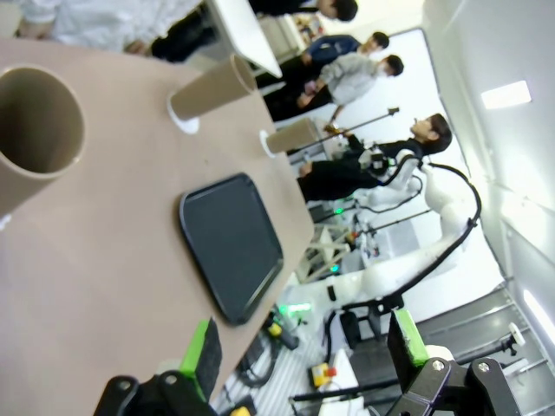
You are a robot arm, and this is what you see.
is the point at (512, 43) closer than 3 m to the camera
yes
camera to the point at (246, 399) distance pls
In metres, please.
0.71 m
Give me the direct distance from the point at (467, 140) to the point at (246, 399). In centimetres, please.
350 cm
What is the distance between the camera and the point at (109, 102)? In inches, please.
17 in
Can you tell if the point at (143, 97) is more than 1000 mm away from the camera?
no
